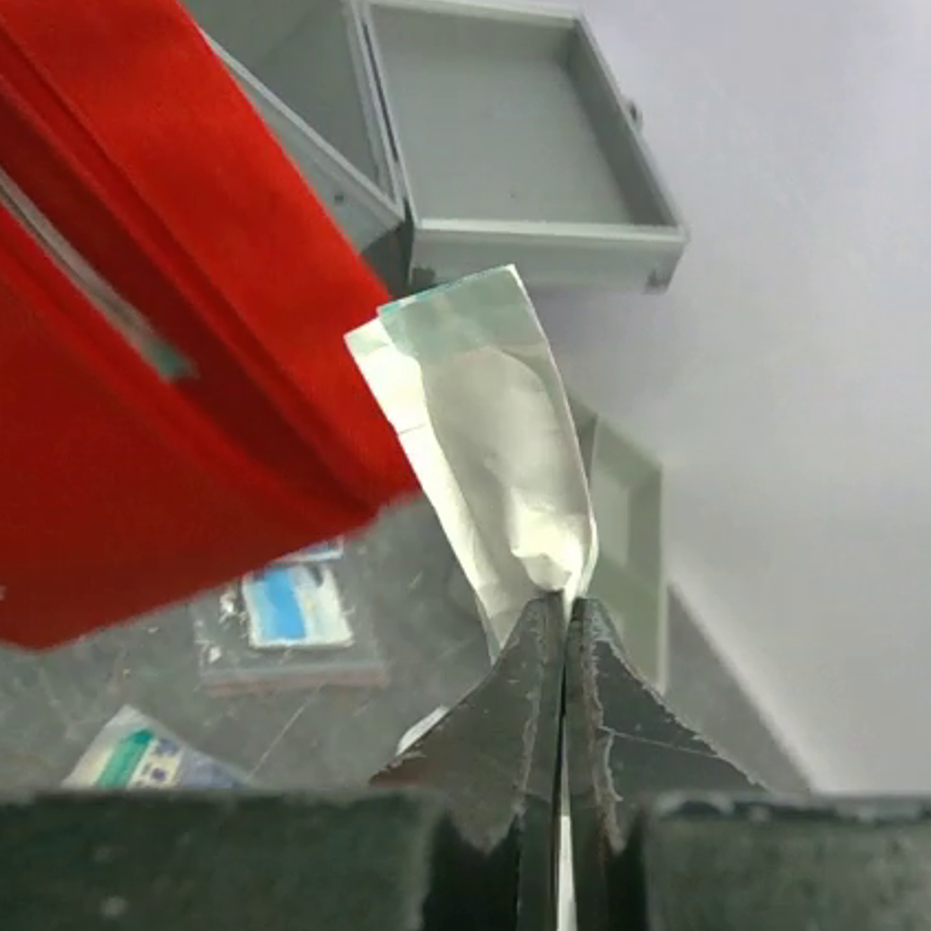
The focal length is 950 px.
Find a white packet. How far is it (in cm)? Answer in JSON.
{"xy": [454, 357], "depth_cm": 13.8}
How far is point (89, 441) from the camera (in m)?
0.169
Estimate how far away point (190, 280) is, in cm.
15.5
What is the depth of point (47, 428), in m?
0.166
